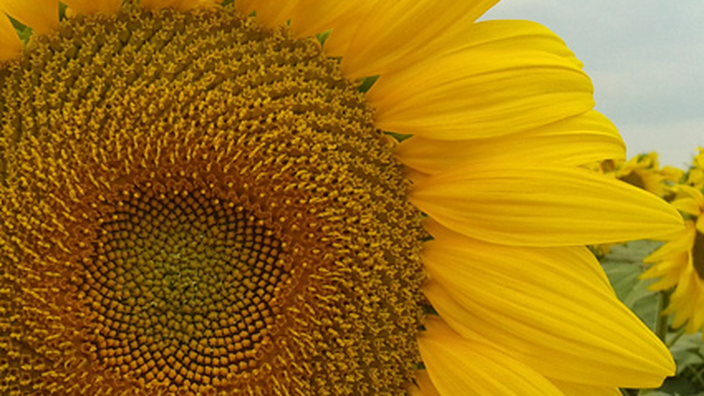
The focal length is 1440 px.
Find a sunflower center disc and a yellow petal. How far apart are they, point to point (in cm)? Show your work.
Sunflower center disc: at (156, 282), depth ≈ 37.6 cm
Yellow petal: at (542, 207), depth ≈ 37.0 cm
Gap in the image plane ≈ 10.1 cm
Depth gap = 37.6 − 37.0 = 0.6 cm
Distance = √(gap in the image plane² + depth gap²) = √(10.1² + 0.6²) = 10.1 cm
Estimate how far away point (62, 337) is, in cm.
36.6
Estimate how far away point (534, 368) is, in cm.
38.0
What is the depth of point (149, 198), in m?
0.37
